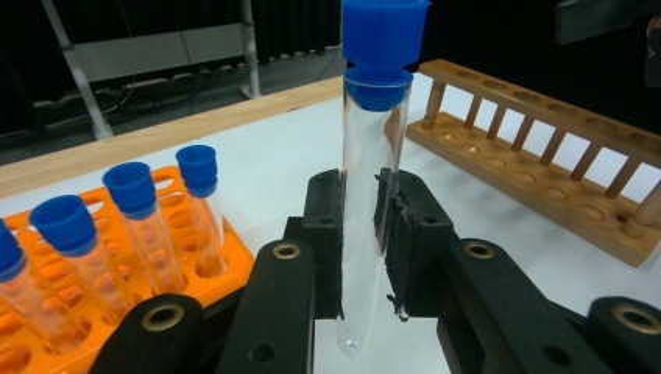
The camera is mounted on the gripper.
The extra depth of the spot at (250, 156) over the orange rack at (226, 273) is 170 mm.
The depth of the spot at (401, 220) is 80 mm.
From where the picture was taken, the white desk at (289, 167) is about 339 mm away.
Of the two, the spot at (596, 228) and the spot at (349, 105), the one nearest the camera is the spot at (349, 105).
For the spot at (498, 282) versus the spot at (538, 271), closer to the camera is the spot at (498, 282).
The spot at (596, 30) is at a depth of 210 mm.
